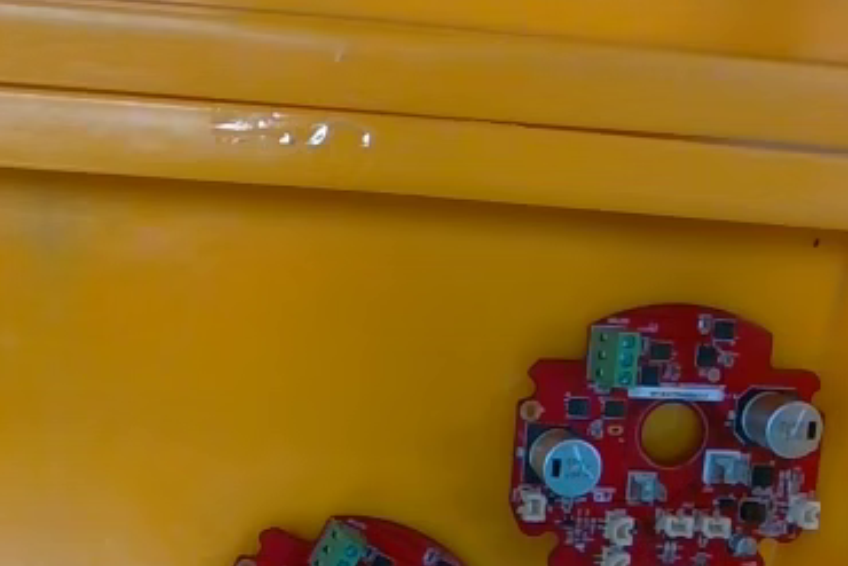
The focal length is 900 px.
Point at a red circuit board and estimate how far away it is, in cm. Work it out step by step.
Location: (716, 360)
Endpoints: (514, 458), (819, 458)
Size in the image = 819 - 514 = 305 px
Real size ≈ 9.1 cm
Depth = focal length * real size / size in the image = 900 * 9.1 / 305 = 26.9 cm
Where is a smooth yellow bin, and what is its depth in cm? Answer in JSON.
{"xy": [131, 152], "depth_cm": 17.5}
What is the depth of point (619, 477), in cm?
26.0
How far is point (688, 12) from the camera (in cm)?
23.3
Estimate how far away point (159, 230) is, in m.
0.24
